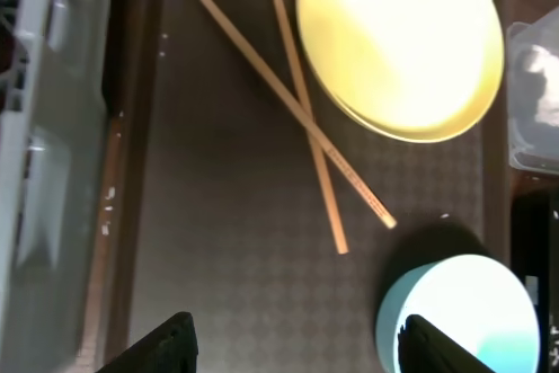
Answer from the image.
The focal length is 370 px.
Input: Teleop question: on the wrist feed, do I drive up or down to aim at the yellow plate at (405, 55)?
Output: Up
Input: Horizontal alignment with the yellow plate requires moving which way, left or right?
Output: Right
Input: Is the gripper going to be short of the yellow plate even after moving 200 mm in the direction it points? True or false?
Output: True
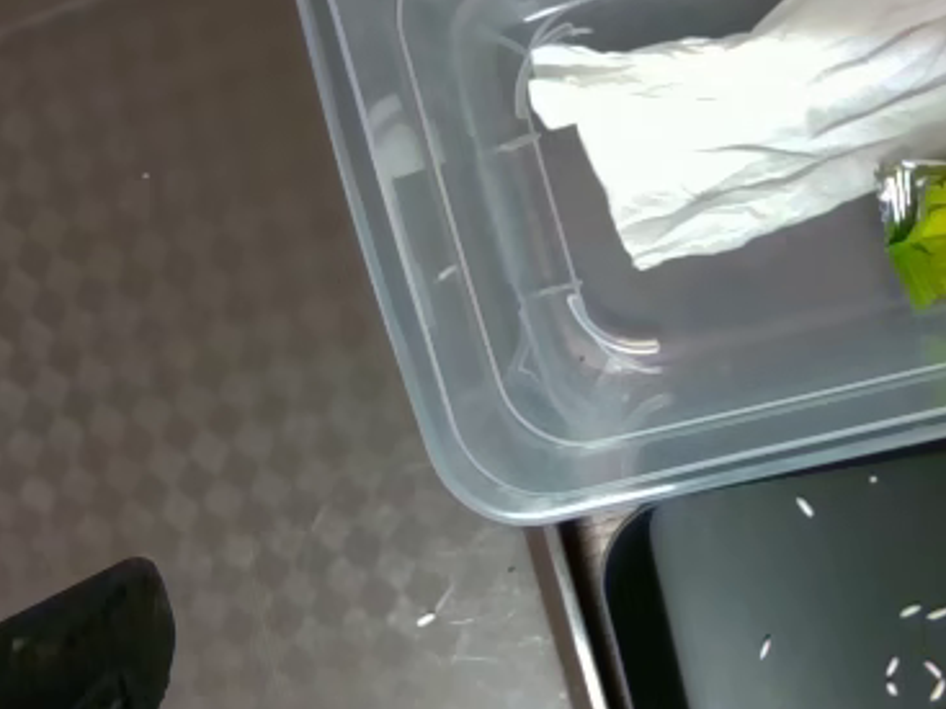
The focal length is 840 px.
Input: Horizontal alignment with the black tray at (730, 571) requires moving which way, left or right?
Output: Right
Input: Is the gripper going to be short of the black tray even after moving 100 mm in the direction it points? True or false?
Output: True
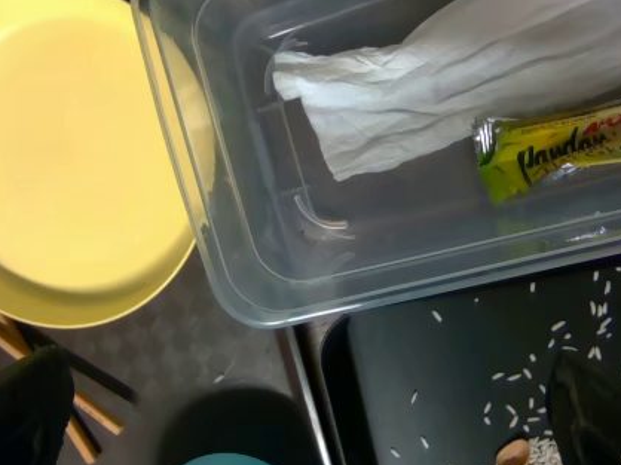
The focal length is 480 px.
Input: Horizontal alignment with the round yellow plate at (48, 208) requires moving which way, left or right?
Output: Left
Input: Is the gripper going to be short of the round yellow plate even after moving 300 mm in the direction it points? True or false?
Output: False
